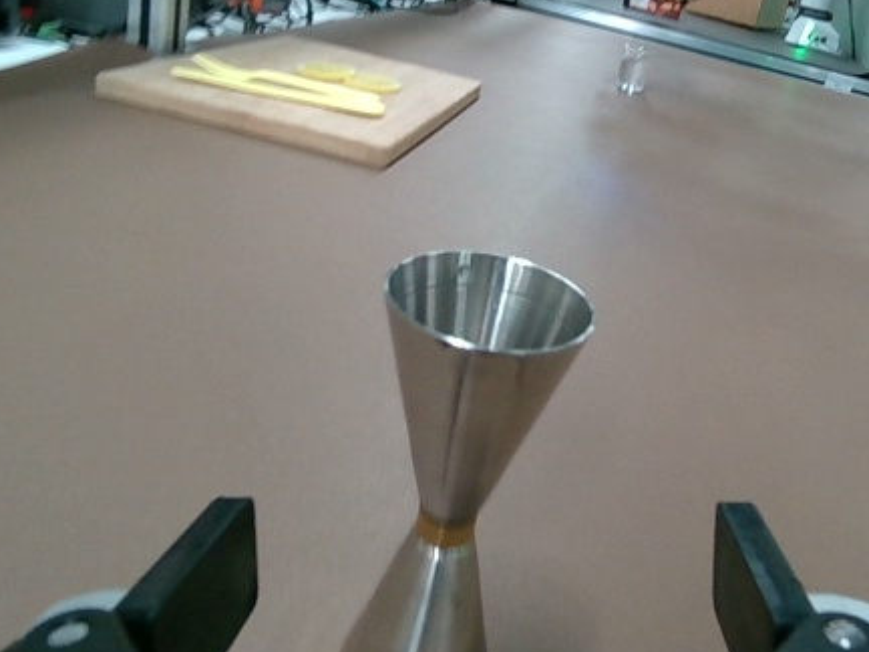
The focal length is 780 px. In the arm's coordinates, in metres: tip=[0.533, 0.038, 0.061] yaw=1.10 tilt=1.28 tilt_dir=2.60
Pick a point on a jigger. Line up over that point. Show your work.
Jigger: pixel (487, 329)
Spot straight below the gripper: below the picture
Gap right in the picture ≈ -0.007 m
Gap up in the picture ≈ 0.035 m
Picture right, in the arm's axes = (cos(yaw), sin(yaw)) = (cos(1.10), sin(1.10)) = (0.454, 0.891)
Picture up, in the arm's axes = (-sin(yaw), cos(yaw)) = (-0.891, 0.454)
Move = gap right · picture right + gap up · picture up = -0.007 · (0.454, 0.891) + 0.035 · (-0.891, 0.454) = (-0.034, 0.010) m
Target = tip + move = (0.533, 0.038) + (-0.034, 0.010) = (0.499, 0.048) m
Length of the move = √((-0.034)² + 0.010²) = 0.035 m
Lined up already (within 0.02 m)? 0.035 ≥ 0.02, so no
